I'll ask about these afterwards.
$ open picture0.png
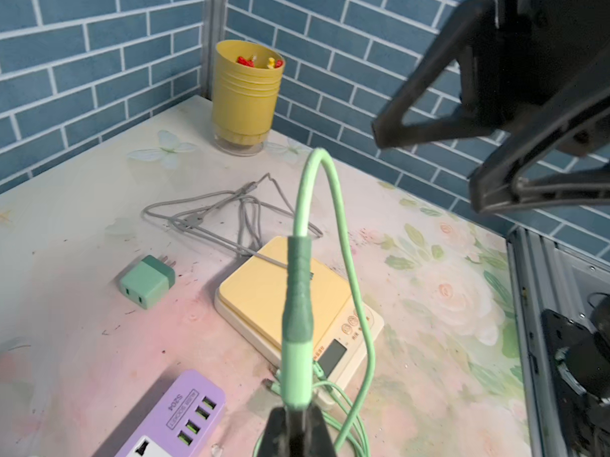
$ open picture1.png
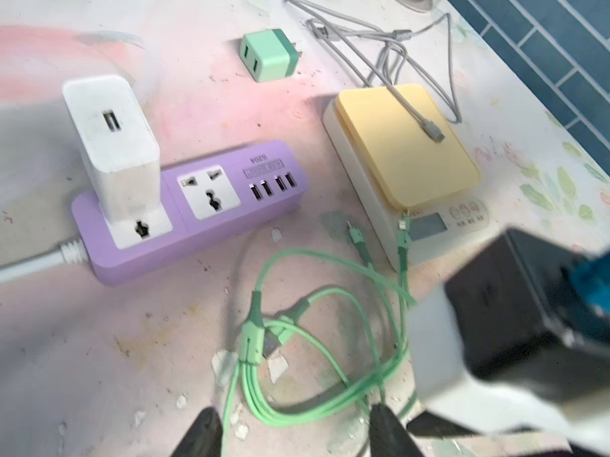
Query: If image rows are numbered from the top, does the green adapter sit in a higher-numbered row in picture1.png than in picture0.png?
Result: no
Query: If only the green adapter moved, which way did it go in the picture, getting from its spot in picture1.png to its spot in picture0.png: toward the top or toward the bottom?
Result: toward the bottom
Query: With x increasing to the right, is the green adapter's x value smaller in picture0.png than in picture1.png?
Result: yes
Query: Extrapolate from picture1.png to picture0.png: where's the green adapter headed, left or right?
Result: left
